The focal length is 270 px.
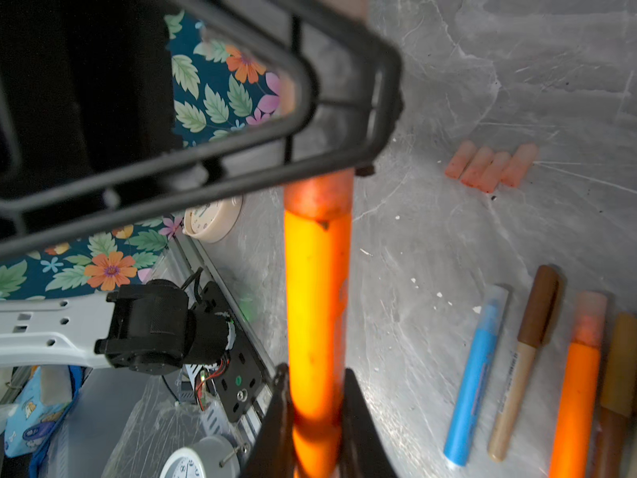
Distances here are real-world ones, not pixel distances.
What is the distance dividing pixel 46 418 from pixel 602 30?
99.4cm

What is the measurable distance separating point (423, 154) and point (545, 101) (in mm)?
110

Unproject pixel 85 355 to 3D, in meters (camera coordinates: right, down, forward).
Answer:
(-0.219, 0.101, 0.245)

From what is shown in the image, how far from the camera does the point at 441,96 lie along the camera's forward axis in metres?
0.316

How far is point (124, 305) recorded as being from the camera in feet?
0.902

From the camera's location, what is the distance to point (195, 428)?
1.157 ft

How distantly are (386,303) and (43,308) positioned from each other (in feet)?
1.096

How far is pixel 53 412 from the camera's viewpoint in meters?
0.531

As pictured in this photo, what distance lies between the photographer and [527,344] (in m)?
0.202

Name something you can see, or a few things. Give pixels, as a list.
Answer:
- orange pen (314,298)

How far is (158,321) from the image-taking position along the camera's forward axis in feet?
0.894

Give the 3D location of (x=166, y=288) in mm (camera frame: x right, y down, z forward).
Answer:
(-170, 51, 294)

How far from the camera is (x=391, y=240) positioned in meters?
0.292

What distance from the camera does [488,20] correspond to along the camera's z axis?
31.5 cm

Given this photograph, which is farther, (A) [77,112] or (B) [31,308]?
(B) [31,308]

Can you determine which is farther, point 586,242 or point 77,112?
point 586,242

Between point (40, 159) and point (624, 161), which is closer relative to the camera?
point (40, 159)

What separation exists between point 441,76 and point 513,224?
0.633 ft
